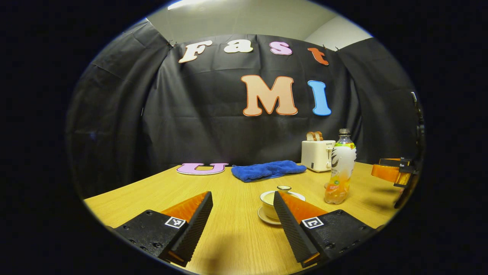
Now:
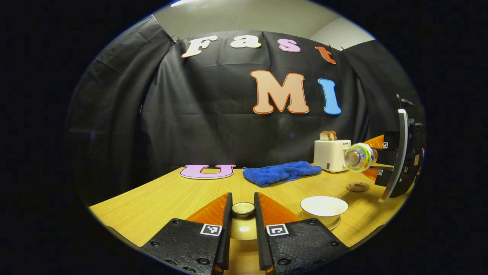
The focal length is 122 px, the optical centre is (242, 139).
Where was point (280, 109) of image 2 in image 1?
[269, 111]
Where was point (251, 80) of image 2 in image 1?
[241, 85]
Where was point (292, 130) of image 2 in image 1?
[281, 131]
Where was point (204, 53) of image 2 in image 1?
[199, 59]
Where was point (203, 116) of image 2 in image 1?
[198, 119]
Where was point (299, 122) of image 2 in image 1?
[287, 124]
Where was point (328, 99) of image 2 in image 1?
[317, 101]
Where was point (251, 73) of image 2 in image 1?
[242, 78]
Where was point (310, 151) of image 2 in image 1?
[299, 150]
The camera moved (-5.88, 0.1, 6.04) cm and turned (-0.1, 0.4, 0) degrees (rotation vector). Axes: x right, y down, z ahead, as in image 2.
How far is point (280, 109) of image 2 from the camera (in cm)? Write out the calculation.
Match in image 1: (269, 111)
Lens distortion: too large to triangulate
Depth ≈ 65.0 cm
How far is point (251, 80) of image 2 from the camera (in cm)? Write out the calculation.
Match in image 1: (241, 85)
Lens distortion: too large to triangulate
Depth ≈ 64.3 cm
